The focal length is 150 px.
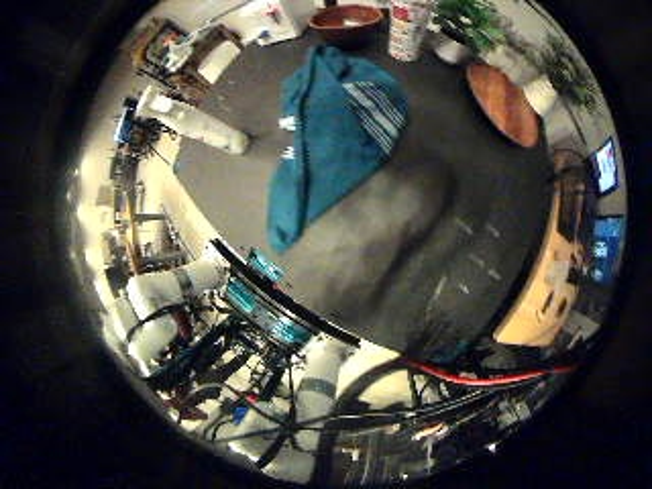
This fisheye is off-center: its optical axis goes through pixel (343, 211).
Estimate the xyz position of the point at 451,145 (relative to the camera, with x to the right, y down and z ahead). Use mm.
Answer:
(217, -124, 264)

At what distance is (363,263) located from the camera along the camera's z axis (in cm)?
27.5

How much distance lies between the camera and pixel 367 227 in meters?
0.277

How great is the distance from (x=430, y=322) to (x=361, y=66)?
1.793 ft

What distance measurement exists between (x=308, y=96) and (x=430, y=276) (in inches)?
16.35

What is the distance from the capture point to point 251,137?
1.017 feet

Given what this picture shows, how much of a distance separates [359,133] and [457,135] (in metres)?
0.217

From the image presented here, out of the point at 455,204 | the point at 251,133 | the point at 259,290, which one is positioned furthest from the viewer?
the point at 259,290

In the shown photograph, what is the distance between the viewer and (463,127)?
0.261 meters

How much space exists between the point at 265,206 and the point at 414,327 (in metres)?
0.413

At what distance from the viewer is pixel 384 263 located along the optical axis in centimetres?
27.1

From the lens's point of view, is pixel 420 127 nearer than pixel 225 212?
Yes

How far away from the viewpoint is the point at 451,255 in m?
0.255

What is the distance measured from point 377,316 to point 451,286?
164 mm

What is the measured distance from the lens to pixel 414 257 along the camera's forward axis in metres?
0.264

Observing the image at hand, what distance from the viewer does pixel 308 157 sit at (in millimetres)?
280

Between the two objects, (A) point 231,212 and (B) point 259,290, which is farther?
(B) point 259,290

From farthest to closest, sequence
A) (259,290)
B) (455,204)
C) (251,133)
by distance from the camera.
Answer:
(259,290) → (251,133) → (455,204)

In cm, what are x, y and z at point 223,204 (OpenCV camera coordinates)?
(-31.0, -0.1, 31.5)

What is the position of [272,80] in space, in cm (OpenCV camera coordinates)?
(-20.3, -33.9, 31.0)

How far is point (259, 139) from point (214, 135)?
0.105 metres

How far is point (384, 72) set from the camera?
0.216 m

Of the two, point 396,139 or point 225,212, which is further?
point 225,212
